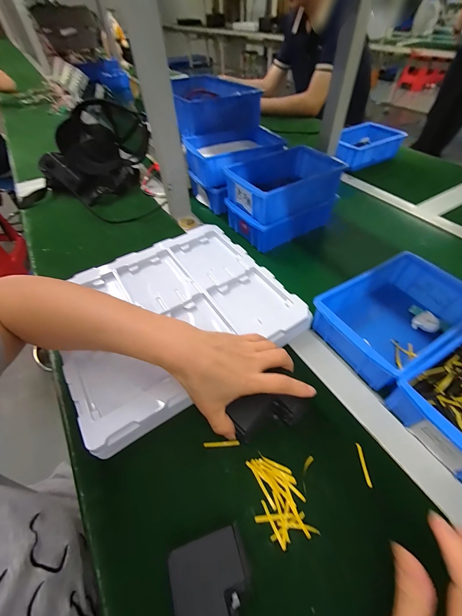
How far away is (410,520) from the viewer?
244 mm

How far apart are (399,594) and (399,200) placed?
0.718 m

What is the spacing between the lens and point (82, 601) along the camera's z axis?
0.719 feet

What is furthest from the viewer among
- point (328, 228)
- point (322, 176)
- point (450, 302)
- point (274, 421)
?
point (328, 228)

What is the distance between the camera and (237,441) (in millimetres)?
297

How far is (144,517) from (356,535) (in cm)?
20.2

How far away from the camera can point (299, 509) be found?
10.05 inches

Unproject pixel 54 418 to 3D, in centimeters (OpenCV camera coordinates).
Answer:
(-78.4, 48.9, 115.2)

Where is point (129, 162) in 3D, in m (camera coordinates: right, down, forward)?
(-0.283, -0.408, 0.725)

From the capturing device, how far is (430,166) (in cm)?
78.9

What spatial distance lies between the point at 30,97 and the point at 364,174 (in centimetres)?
189.5

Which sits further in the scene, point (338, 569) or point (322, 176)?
point (322, 176)

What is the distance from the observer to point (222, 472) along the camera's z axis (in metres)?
0.279

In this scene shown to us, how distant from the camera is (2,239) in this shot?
1624 millimetres

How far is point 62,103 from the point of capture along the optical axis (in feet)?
4.844

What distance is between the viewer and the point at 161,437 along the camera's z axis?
11.91 inches

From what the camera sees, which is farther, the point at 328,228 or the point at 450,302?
the point at 328,228

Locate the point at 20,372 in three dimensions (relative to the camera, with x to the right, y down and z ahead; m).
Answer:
(-0.953, 0.291, 1.175)

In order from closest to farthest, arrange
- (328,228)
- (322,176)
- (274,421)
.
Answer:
(274,421) → (322,176) → (328,228)

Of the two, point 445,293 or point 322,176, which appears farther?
point 322,176

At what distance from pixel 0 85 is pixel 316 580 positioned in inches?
98.42

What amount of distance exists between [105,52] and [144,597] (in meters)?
2.944

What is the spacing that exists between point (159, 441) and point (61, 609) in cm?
13.5
